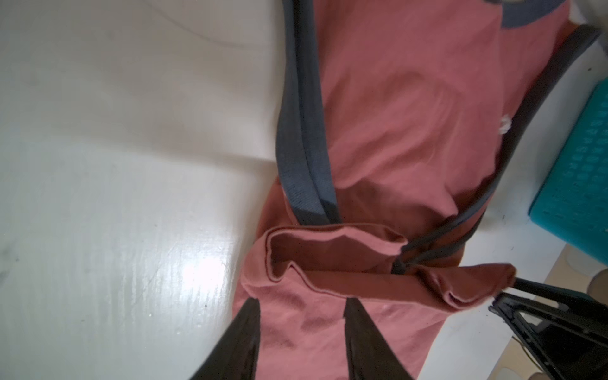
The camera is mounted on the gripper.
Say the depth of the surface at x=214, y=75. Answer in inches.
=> Roughly 4.5 inches
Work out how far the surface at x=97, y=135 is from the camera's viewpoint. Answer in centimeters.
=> Roughly 10.2 centimeters
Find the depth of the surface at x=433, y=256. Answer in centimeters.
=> Roughly 21.8 centimeters
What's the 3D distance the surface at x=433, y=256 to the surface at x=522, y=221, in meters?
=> Roughly 0.232 meters
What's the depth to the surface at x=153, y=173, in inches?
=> Roughly 4.6 inches
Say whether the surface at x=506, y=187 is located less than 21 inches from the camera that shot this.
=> Yes
